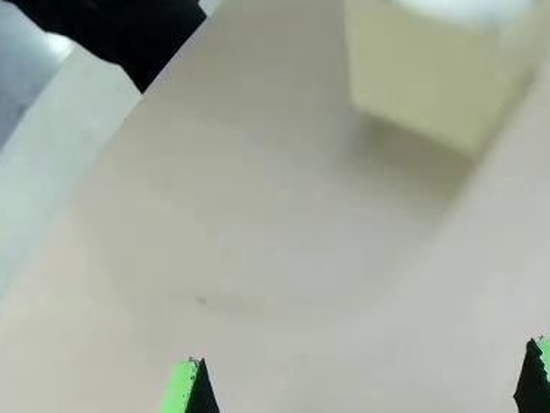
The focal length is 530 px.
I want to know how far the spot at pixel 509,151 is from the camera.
15.8 inches

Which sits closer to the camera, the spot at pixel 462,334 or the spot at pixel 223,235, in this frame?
the spot at pixel 462,334

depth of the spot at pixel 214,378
15.8 inches

